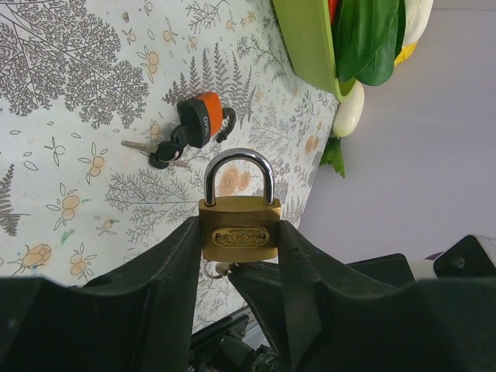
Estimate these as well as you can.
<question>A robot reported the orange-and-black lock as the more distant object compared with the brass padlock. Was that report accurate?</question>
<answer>yes</answer>
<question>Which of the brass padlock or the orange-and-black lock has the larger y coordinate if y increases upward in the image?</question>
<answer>the orange-and-black lock</answer>
